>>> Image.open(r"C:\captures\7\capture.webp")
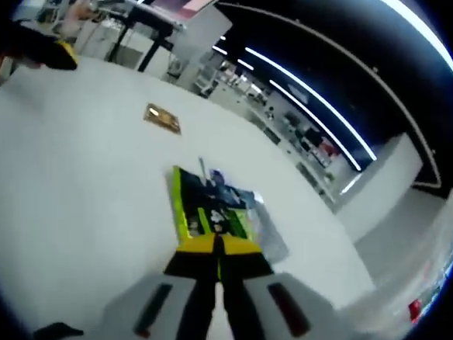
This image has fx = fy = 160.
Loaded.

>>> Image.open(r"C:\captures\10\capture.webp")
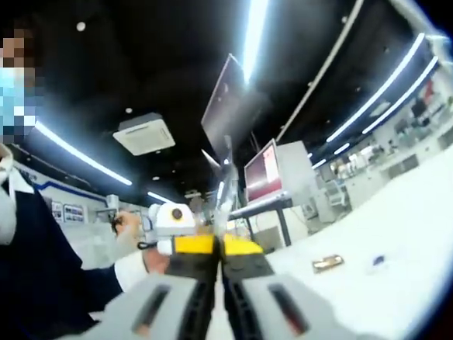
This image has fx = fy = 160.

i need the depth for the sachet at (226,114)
around 858 mm
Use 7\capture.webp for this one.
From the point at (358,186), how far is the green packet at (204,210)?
around 2935 mm
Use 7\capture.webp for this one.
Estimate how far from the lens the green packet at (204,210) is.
around 159 mm
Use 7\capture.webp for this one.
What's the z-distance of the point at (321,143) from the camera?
around 4388 mm
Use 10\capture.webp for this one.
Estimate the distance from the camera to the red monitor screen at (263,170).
around 785 mm
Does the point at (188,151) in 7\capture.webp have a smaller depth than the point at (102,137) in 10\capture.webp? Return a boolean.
true
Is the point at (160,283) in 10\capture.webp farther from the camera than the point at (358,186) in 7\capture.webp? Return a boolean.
false
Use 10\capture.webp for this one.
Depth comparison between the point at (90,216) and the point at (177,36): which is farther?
the point at (90,216)
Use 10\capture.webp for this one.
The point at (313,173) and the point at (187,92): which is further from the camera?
the point at (313,173)
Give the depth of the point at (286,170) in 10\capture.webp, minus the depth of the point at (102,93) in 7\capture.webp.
4450 mm
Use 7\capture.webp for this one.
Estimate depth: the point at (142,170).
around 148 mm
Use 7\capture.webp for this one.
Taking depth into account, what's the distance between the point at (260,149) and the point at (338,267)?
around 479 mm
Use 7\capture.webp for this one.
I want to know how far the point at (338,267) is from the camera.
around 315 mm
